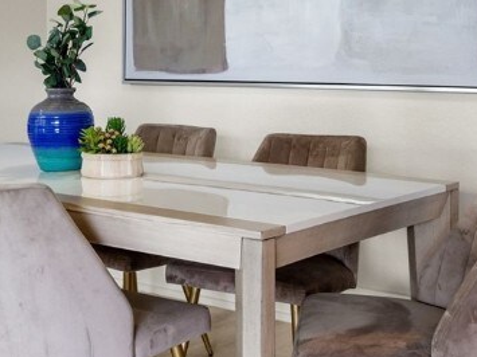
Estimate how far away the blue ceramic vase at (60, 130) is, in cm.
267.6
